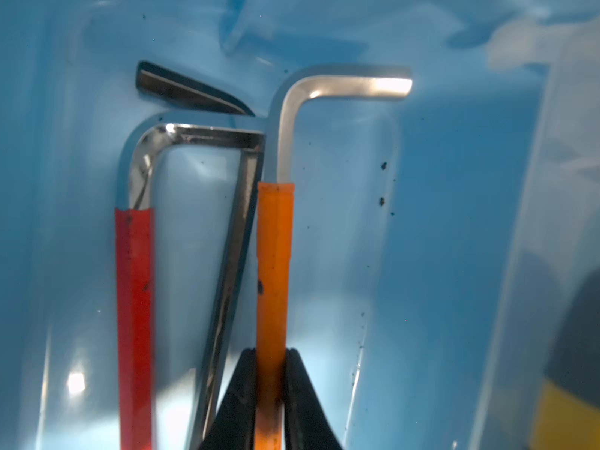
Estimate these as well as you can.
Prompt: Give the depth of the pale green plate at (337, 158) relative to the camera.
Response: not found

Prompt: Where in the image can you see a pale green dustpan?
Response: pale green dustpan not visible

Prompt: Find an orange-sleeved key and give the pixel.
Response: (275, 253)

